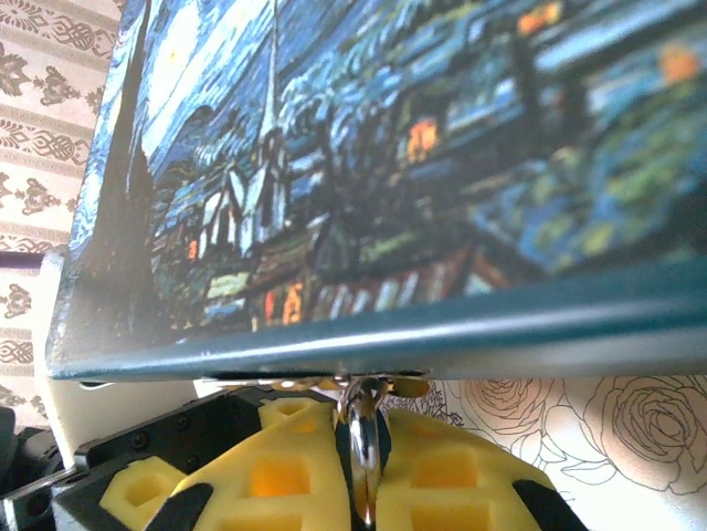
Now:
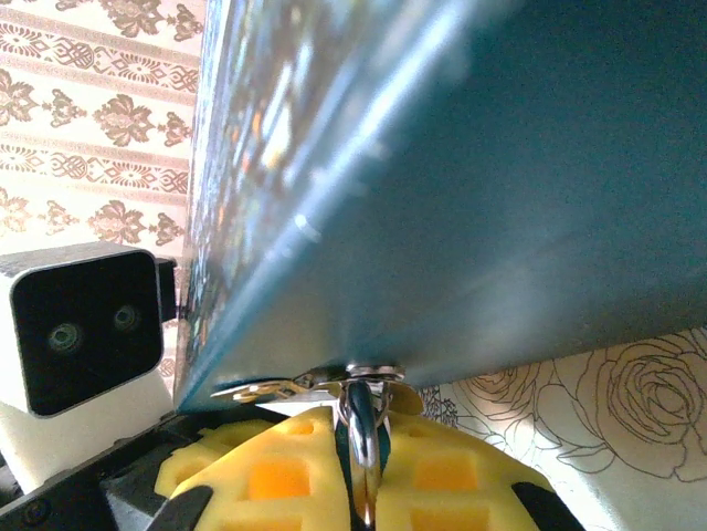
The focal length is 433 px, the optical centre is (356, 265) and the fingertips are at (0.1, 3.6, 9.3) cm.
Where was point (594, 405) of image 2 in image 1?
[600, 426]
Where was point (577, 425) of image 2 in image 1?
[582, 441]
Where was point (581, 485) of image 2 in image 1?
[583, 493]
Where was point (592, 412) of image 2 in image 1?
[597, 431]
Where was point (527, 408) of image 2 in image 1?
[535, 425]
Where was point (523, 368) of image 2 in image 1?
[533, 388]
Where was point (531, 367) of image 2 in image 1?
[542, 387]
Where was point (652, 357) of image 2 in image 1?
[655, 389]
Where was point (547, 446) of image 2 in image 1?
[552, 459]
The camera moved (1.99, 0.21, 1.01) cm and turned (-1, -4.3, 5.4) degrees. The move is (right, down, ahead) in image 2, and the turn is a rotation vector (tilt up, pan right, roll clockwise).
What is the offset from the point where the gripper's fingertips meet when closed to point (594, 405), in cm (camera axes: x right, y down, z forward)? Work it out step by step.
In image 1: (600, 426)
Lens distortion: small
With the camera's turn undone = (600, 426) rotated by (1, 4.3, -5.4) degrees = (658, 399)
Parallax in x = 658 - 594 = 64 px
Pixels from centre = 658 - 356 = 302 px
Depth = (focal length × move right - pixels from centre × move ahead) / parallax = (433 × 1.99 - 302 × 1.01) / 64 = (861.67 - 305.02) / 64 = 556.65 / 64 = 8.7 cm
Right of the camera = (x - centre x) × depth / focal length = (594 - 356) × 8.7 / 433 = 4.8 cm
Down from the camera = (y - centre y) × depth / focal length = (405 - 265) × 8.7 / 433 = 2.8 cm
From the fingertips = (right, down, depth) - fingertips = (4.8, 2.8, 8.7) - (0.1, 3.6, 9.3) = (4.7, -0.8, -0.6) cm
If I closed now, would that point be between the fingertips? maybe
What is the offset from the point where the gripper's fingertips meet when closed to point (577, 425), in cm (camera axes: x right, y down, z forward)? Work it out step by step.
In image 1: (582, 441)
Lens distortion: small
With the camera's turn undone = (582, 441) rotated by (1, 4.3, -5.4) degrees = (640, 416)
Parallax in x = 640 - 577 = 63 px
Pixels from centre = 640 - 356 = 284 px
Depth = (focal length × move right - pixels from centre × move ahead) / parallax = (433 × 1.99 - 284 × 1.01) / 63 = (861.67 - 286.84) / 63 = 574.83 / 63 = 9.1 cm
Right of the camera = (x - centre x) × depth / focal length = (577 - 356) × 9.1 / 433 = 4.6 cm
Down from the camera = (y - centre y) × depth / focal length = (425 - 265) × 9.1 / 433 = 3.4 cm
From the fingertips = (right, down, depth) - fingertips = (4.6, 3.4, 9.1) - (0.1, 3.6, 9.3) = (4.5, -0.2, -0.2) cm
If I closed now, would that point be between the fingertips? maybe
